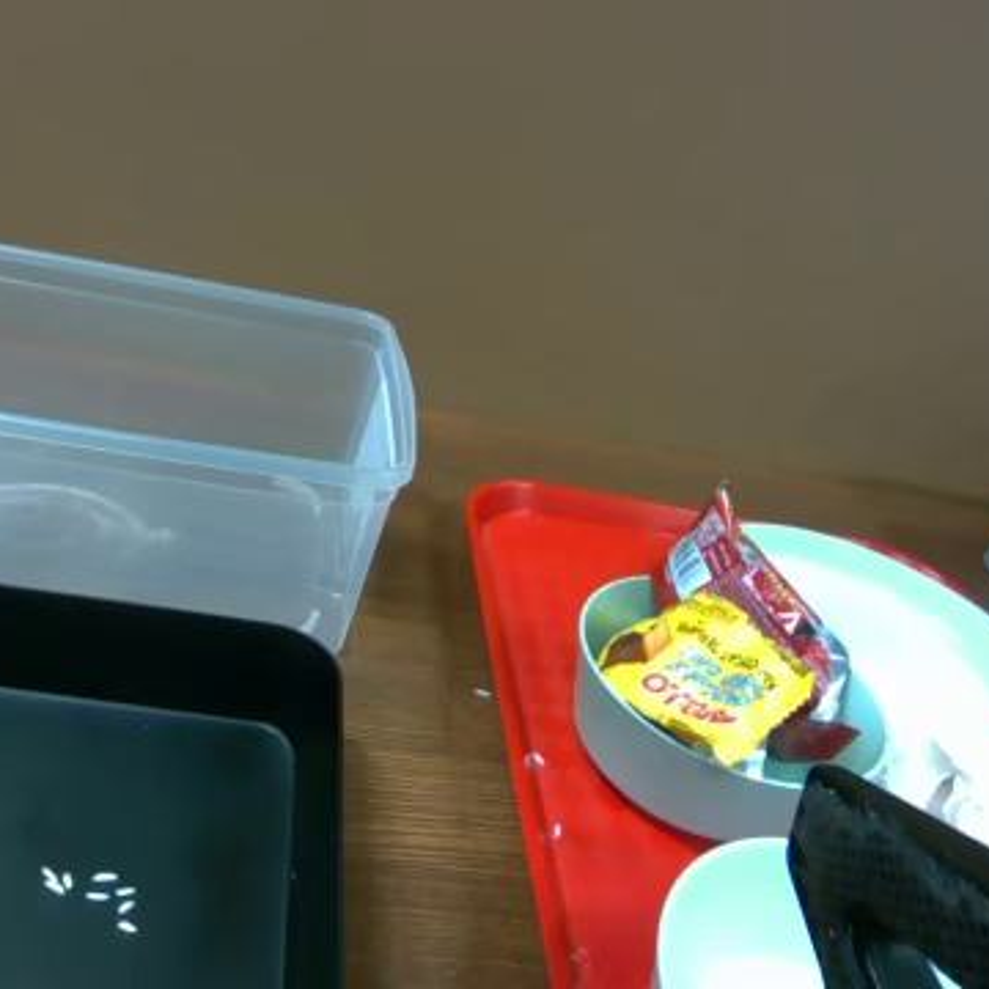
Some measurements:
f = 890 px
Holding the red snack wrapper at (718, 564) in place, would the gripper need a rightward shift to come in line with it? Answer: Yes
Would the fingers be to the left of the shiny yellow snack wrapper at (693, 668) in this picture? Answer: Yes
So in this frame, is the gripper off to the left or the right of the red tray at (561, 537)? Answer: Left
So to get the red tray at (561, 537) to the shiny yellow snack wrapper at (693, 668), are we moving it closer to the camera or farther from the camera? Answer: Closer
